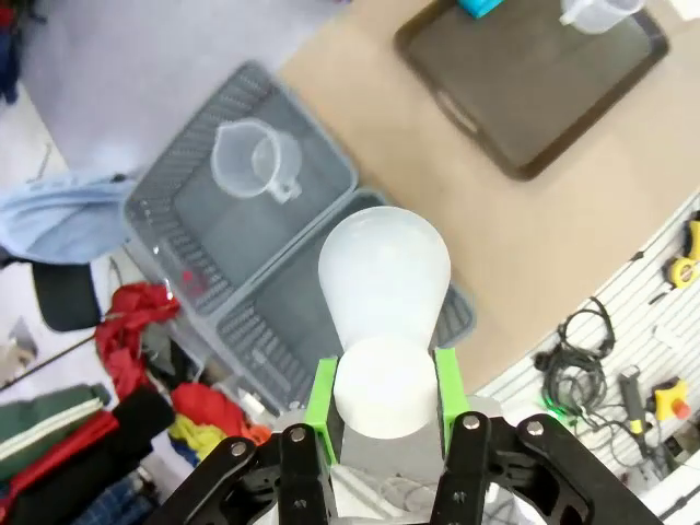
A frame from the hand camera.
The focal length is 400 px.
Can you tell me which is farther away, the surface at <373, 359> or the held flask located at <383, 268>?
the held flask located at <383, 268>
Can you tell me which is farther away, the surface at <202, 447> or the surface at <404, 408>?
the surface at <202, 447>
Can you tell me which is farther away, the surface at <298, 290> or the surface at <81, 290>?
the surface at <81, 290>
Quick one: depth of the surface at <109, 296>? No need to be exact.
approximately 179 cm
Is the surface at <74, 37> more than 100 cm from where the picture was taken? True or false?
true
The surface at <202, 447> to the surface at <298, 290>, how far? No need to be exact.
approximately 129 cm
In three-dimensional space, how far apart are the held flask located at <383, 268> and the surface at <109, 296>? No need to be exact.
approximately 205 cm
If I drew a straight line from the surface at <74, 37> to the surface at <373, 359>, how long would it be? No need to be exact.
approximately 244 cm
